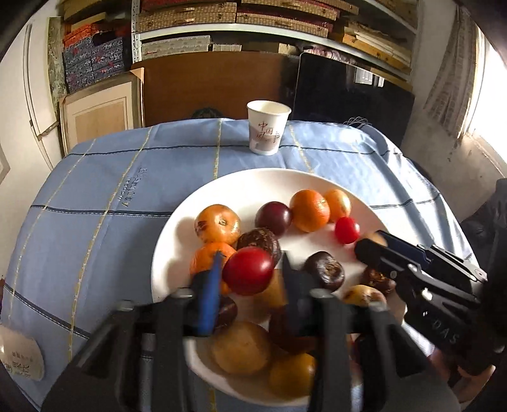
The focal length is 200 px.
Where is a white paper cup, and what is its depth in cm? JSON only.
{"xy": [268, 127], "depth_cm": 29.0}
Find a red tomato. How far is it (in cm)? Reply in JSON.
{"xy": [248, 275], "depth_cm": 10.1}
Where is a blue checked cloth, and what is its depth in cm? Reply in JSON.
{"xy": [111, 196], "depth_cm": 23.7}
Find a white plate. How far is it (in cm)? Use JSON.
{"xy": [247, 187], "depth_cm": 23.5}
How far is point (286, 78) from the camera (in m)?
0.911
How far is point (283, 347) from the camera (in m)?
0.104
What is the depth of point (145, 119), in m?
0.941
